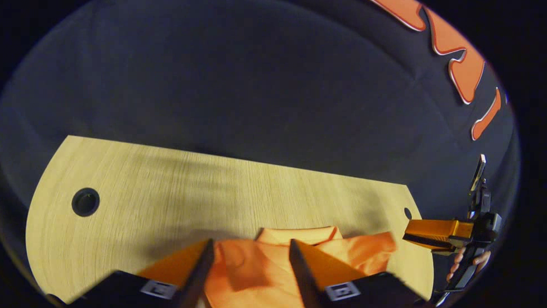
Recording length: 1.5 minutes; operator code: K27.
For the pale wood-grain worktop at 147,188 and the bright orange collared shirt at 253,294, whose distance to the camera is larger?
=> The pale wood-grain worktop
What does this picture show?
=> A wide-angle view past gripper fingers shows an orange garment on a pale wood-grain surface, with another gripper at the right and a dark background beyond.
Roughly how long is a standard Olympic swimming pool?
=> A standard Olympic swimming pool is 50 metres long.
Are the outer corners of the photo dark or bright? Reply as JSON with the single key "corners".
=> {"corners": "dark"}
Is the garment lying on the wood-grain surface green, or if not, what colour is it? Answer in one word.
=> Orange
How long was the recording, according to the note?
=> The recording was 1.5 minutes long.
